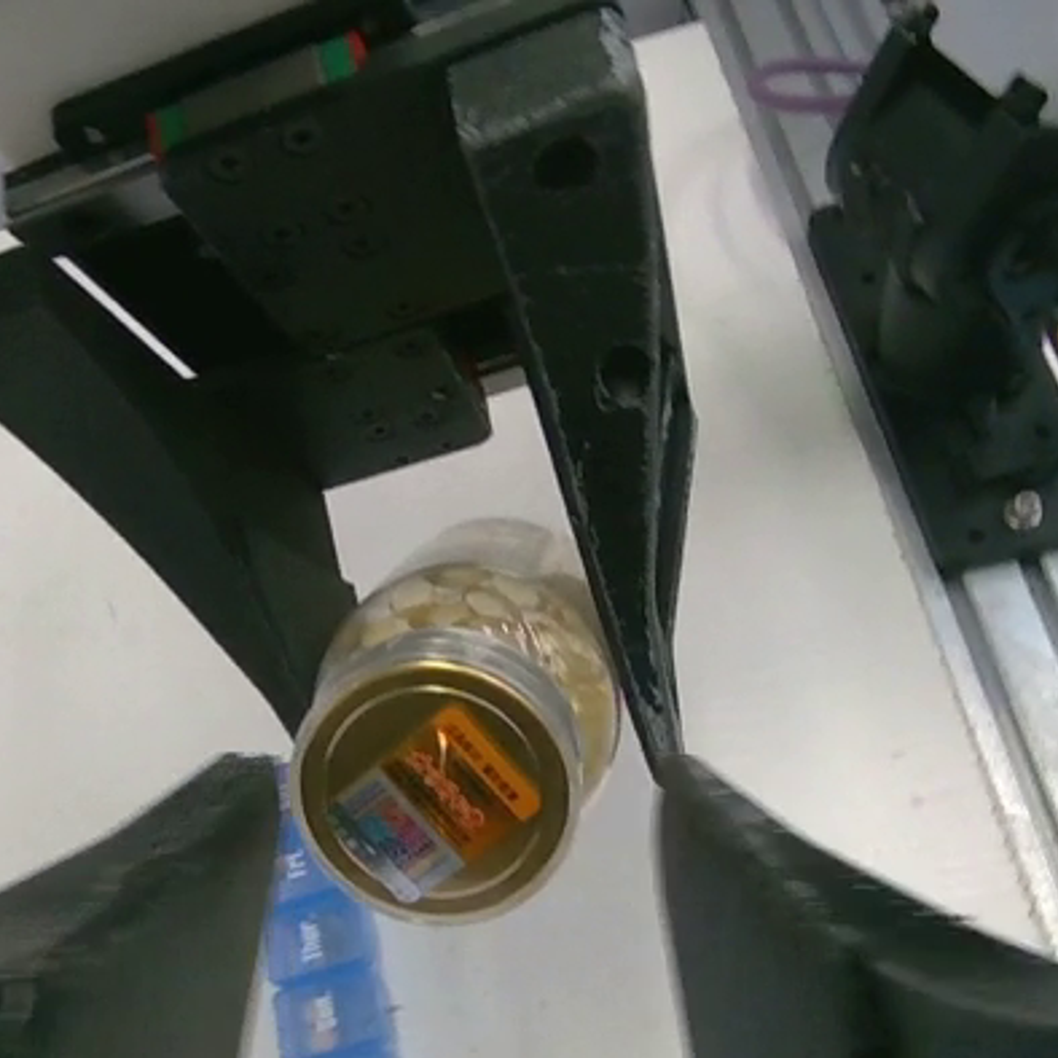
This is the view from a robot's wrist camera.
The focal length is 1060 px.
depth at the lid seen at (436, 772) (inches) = 6
